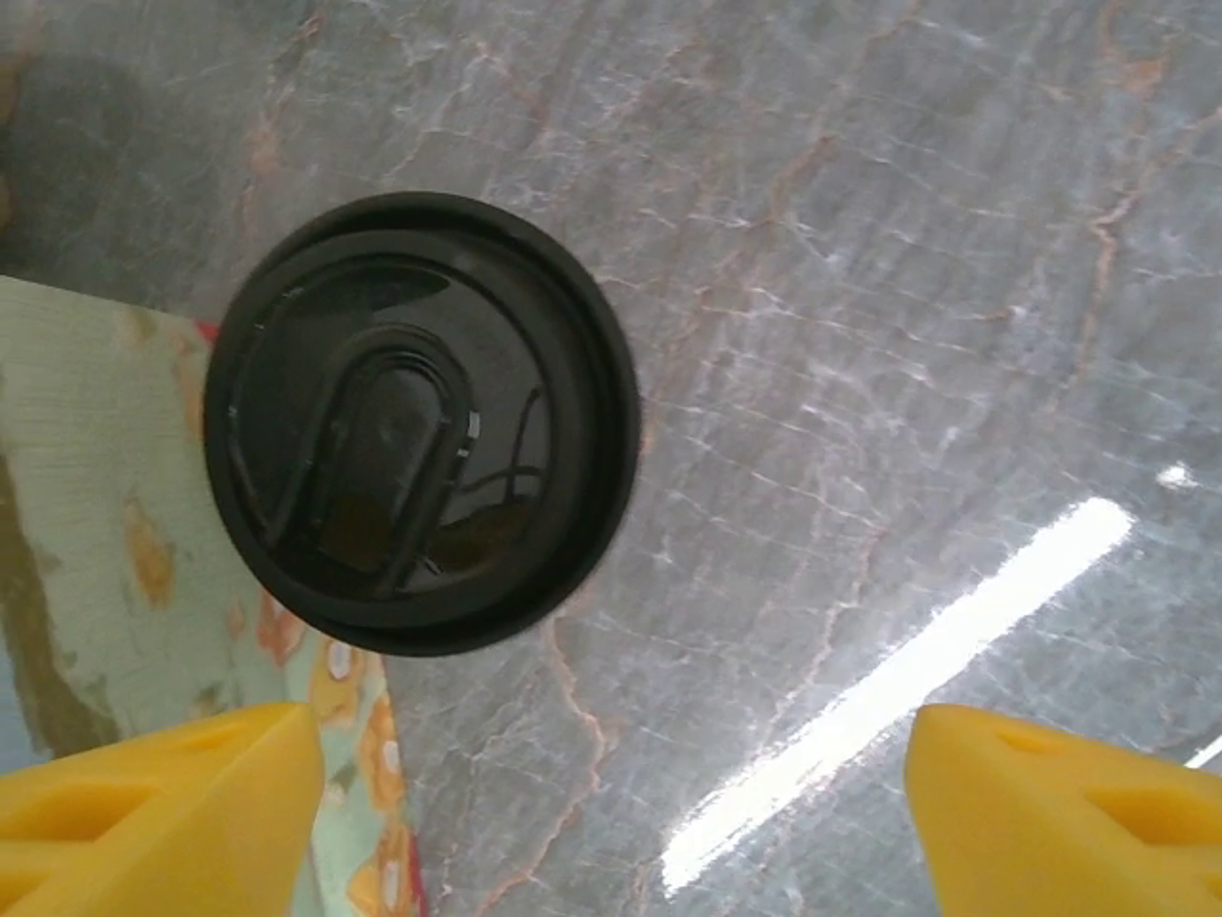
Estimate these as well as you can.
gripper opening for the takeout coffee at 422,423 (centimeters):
8.0
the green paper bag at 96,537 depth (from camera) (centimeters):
14.3
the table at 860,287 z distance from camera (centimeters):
23.9
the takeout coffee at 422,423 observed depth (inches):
5.2
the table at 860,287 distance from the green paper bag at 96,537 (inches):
8.5
